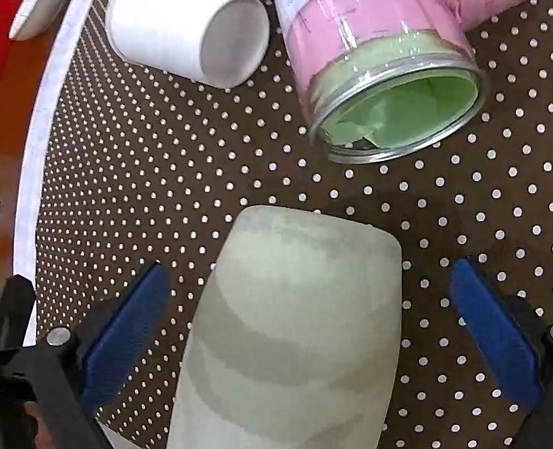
Operator: How far is the point at 124,43 from where the picture was taken?
Robot: around 182 mm
Operator: Camera distance of the point at 85,271?
Robot: around 255 mm
Operator: What's the depth to the point at 253,321?
Robot: around 97 mm
Operator: At what distance from the camera does the point at 536,99 appear?
Robot: around 115 mm
Operator: Estimate how far from the lens the point at 324,400 is.
Robot: around 90 mm
